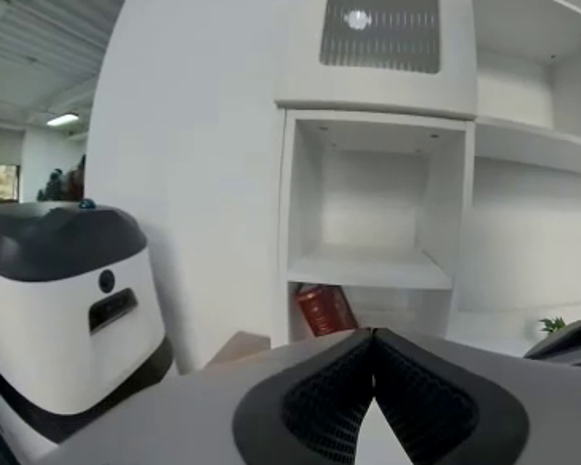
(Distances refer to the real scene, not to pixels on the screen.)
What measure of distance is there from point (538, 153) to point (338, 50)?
47.0 cm

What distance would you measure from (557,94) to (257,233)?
98.0 centimetres

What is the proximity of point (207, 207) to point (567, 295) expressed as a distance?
1.200 meters

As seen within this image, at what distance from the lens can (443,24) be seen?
0.234 meters

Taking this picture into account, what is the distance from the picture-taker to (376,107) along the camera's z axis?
0.963ft

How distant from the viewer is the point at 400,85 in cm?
27.3

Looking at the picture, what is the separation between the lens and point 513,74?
1.230 ft

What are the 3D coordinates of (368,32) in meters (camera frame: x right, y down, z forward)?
(0.096, -0.302, 0.278)

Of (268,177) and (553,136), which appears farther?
(268,177)

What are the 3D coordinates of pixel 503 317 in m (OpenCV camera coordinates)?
(0.571, 0.264, 0.482)

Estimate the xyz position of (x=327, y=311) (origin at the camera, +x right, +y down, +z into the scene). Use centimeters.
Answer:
(5.5, 12.9, 38.6)

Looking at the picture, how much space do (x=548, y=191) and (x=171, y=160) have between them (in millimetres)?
1205

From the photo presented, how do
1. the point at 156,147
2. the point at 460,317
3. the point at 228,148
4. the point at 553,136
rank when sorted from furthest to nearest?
1. the point at 156,147
2. the point at 228,148
3. the point at 460,317
4. the point at 553,136

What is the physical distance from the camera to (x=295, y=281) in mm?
378

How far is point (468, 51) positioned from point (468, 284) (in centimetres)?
57.4

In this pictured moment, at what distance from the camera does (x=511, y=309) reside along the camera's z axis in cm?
49.3

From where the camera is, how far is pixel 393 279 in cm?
33.0

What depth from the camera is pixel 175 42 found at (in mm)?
771

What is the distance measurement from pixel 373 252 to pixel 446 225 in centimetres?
19.7

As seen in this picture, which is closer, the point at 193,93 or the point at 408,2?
the point at 408,2

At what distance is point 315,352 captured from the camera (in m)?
0.084

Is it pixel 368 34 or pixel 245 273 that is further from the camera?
pixel 245 273

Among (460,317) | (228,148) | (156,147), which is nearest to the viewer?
(460,317)
